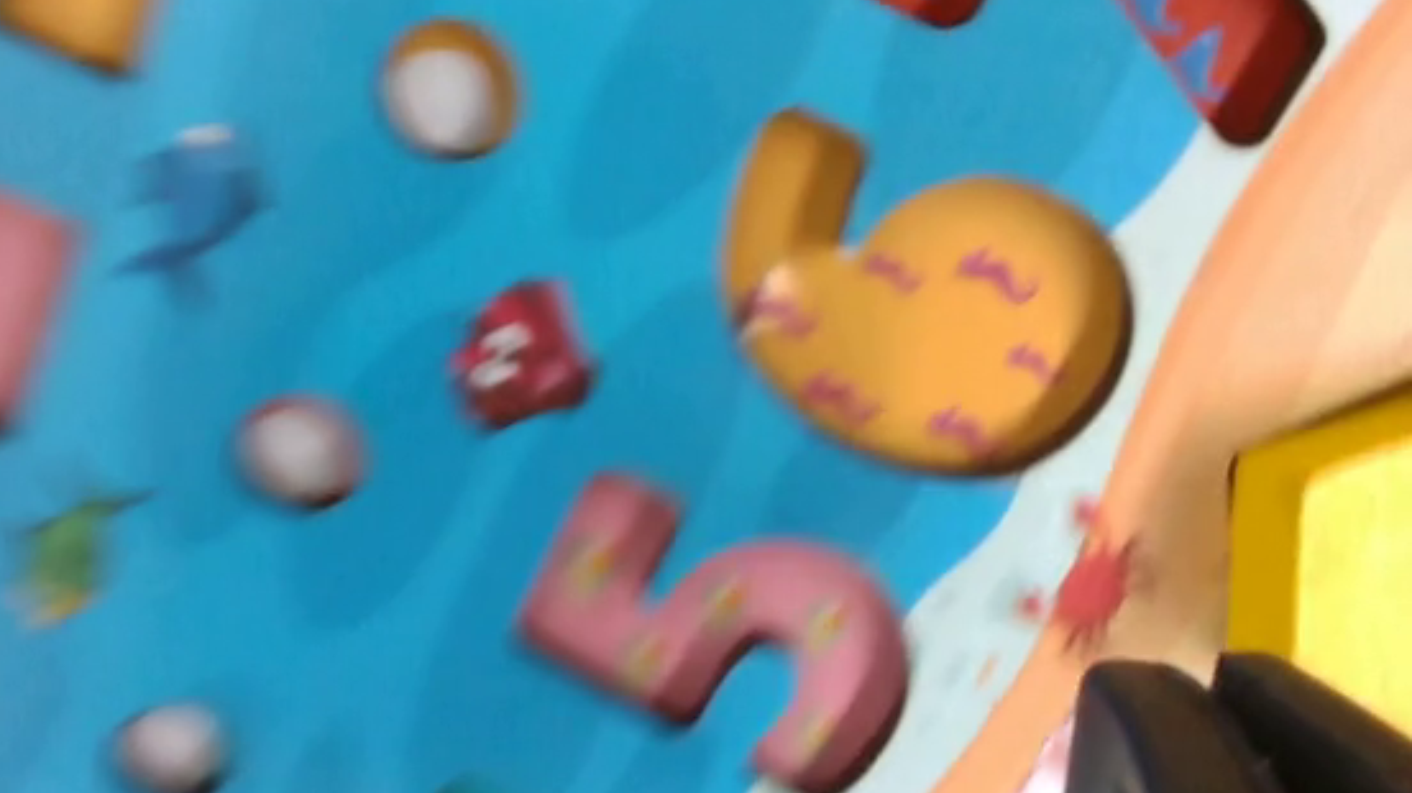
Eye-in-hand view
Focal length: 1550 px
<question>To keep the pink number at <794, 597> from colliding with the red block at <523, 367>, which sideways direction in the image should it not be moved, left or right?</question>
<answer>left</answer>
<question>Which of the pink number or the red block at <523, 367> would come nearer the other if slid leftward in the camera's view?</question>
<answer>the pink number</answer>
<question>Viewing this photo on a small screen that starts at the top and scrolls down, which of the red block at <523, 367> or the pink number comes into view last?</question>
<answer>the pink number</answer>
